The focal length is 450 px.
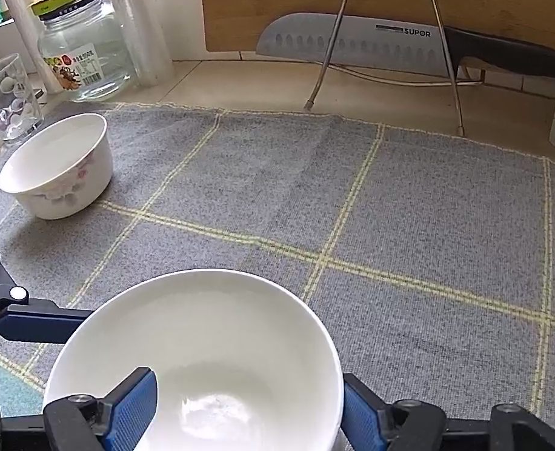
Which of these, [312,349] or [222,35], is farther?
[222,35]

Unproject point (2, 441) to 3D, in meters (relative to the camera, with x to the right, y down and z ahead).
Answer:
(-0.057, 0.044, 0.073)

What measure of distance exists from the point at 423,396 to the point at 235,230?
0.571ft

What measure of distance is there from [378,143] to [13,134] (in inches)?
16.99

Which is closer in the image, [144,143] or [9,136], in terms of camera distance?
[144,143]

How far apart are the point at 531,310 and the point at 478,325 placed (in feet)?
0.13

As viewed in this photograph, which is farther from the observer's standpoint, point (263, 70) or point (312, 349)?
point (263, 70)

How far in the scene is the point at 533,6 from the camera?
1.008 ft

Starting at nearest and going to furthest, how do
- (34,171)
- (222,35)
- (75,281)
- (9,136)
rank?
1. (75,281)
2. (34,171)
3. (222,35)
4. (9,136)

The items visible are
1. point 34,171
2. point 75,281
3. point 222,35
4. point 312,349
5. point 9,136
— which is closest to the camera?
point 312,349

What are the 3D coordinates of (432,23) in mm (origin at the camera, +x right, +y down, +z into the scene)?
(133, -174, 343)

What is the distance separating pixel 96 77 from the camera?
0.51m

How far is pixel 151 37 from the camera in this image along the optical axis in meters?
0.49

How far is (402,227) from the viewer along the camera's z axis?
1.001 ft

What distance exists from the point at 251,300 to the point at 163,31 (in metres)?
0.49

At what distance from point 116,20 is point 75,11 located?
54 millimetres

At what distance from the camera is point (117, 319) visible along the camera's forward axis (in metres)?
0.16

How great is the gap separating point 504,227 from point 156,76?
42.6 centimetres

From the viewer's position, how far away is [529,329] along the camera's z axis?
234mm

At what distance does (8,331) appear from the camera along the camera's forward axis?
16.1 cm

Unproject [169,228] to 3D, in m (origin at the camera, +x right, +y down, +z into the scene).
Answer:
(-0.082, 0.001, 0.338)

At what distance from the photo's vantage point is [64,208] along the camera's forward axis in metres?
0.34

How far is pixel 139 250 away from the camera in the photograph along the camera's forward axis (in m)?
0.33
